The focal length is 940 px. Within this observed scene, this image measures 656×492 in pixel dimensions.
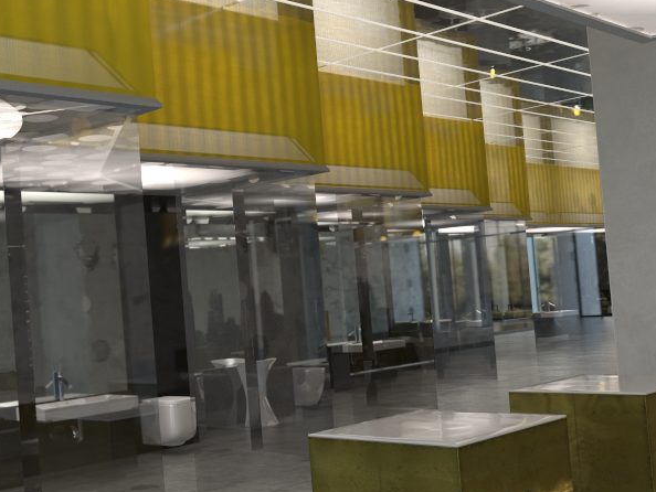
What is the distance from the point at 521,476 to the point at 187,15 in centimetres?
678

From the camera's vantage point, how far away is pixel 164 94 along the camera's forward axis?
10.8m

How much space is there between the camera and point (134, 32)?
7.68m

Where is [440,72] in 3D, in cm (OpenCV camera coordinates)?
(187, -300, 1693)

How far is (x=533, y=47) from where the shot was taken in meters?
15.9

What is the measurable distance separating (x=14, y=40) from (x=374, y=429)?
3.98m

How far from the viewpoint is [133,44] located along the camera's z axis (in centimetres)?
766

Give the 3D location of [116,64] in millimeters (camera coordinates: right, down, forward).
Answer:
(-1705, -1474, 7501)

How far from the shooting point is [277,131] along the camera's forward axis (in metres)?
12.3

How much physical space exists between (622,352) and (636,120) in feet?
9.06

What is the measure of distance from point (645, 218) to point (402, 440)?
6306mm

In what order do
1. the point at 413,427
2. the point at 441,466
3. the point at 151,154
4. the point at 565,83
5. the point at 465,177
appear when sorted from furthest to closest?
the point at 465,177, the point at 565,83, the point at 151,154, the point at 413,427, the point at 441,466

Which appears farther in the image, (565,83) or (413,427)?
(565,83)

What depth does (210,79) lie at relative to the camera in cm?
1138

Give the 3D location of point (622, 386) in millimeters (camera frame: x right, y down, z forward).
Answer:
(2676, 1317, 9315)

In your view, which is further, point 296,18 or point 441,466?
point 296,18

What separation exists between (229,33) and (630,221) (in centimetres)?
530

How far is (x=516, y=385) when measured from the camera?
20.8 m

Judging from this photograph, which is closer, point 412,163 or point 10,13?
point 10,13

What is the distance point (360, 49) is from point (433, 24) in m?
1.33

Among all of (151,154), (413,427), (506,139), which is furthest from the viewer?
(506,139)

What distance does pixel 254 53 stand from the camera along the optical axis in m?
12.1

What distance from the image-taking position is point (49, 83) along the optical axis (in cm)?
696
